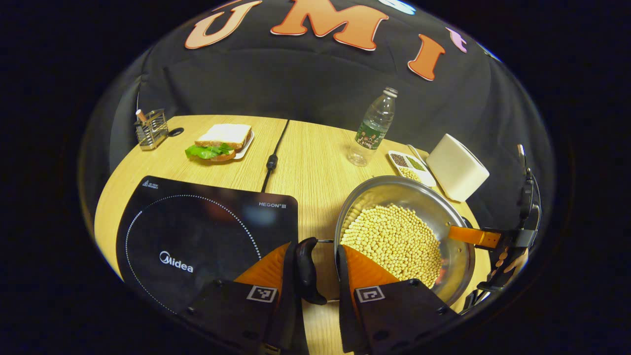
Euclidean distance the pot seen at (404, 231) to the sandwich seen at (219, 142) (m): 0.370
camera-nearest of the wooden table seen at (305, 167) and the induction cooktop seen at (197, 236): induction cooktop
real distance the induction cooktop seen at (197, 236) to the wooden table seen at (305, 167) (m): 0.233
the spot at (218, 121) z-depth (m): 0.395
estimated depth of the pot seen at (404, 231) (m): 0.201
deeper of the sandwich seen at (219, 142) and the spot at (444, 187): spot at (444, 187)
